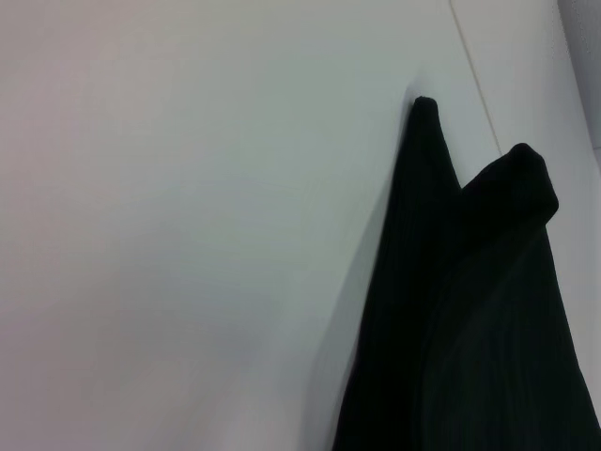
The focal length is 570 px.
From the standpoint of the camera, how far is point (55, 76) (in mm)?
126

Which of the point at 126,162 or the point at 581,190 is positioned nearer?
the point at 126,162

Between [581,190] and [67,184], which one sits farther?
[581,190]

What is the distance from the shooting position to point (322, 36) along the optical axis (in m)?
0.23

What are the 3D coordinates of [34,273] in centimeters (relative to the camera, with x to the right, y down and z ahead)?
(-5.2, 0.9, 11.6)

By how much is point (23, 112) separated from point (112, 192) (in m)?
0.03

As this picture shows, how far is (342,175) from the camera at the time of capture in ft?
0.75

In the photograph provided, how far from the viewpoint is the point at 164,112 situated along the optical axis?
15.2cm

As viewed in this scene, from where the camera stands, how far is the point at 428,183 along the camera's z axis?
29.4 cm

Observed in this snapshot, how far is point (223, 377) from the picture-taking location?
156 millimetres

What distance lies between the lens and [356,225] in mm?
233

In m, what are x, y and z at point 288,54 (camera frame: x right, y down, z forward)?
(-0.002, -0.063, 0.208)

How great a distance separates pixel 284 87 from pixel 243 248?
6.4 centimetres

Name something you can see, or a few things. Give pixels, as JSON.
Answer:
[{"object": "shirt", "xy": [470, 311]}]

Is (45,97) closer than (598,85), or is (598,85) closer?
(45,97)

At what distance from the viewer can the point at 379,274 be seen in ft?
0.81

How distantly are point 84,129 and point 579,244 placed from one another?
29.13 inches

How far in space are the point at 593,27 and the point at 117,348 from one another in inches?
38.32
